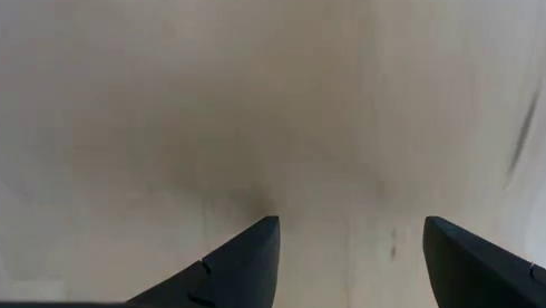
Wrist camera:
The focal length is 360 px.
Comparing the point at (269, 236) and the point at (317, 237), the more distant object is the point at (317, 237).
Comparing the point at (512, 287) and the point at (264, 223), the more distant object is the point at (264, 223).
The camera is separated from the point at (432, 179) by 0.110 meters.
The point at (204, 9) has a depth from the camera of 0.091 meters.
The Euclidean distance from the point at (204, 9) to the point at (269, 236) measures 0.058 meters.
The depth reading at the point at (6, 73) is 0.095 meters.
